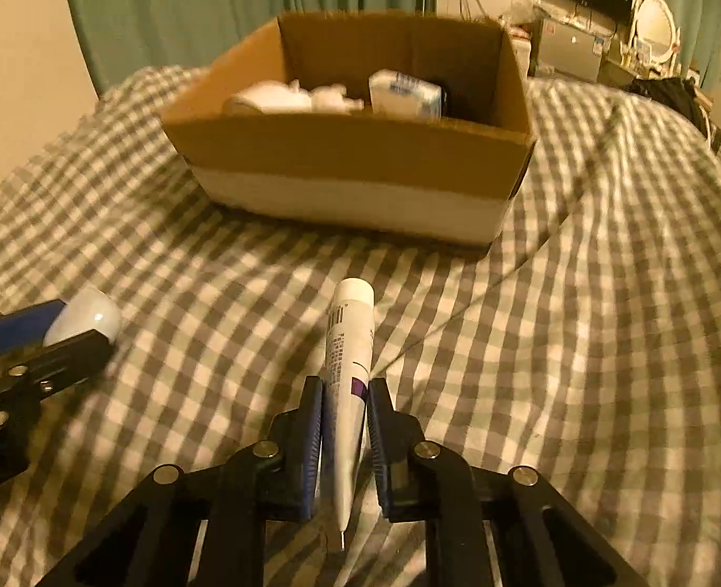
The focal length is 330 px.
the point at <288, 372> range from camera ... 0.18 metres
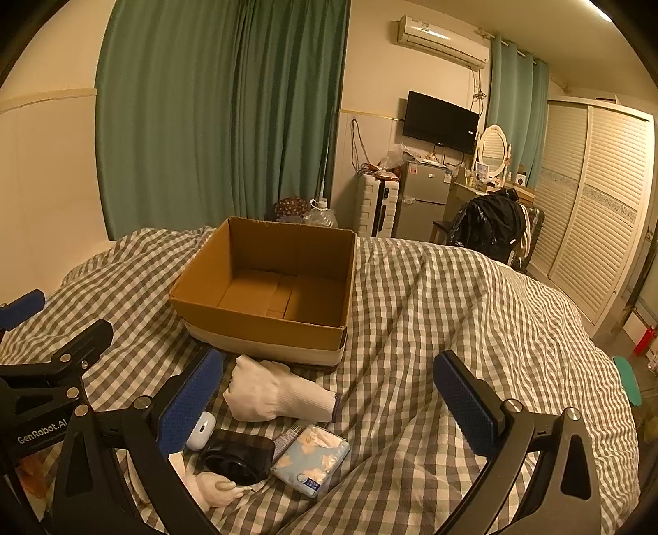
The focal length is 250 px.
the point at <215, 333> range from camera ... 0.29 metres
